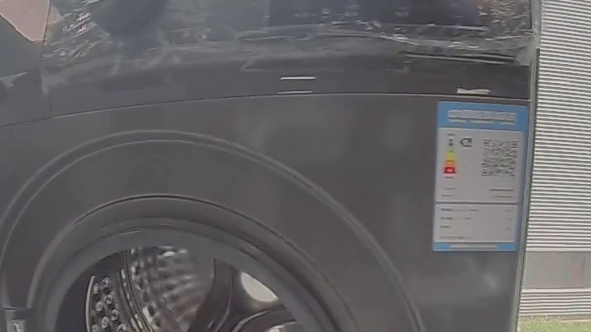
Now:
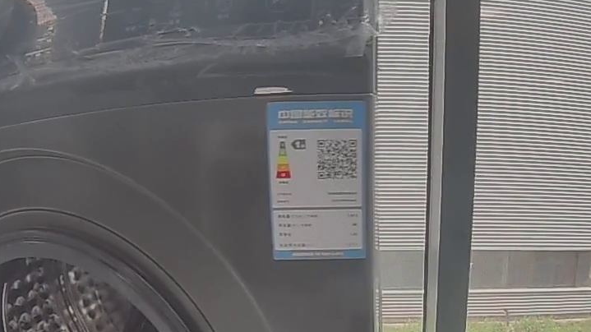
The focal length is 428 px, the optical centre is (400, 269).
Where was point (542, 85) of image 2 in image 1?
[589, 91]
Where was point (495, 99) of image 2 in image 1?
[545, 102]
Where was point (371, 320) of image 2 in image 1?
[514, 310]
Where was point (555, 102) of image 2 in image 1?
out of view
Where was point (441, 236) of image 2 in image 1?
hidden
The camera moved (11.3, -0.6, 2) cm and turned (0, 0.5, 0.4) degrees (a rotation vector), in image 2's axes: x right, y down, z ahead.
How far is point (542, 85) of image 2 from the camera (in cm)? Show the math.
In image 1: (589, 91)
Lens distortion: too large to triangulate
Depth by eye ≈ 90.9 cm
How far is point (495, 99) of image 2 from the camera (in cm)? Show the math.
In image 1: (545, 102)
Lens distortion: too large to triangulate
Depth by eye ≈ 91.5 cm
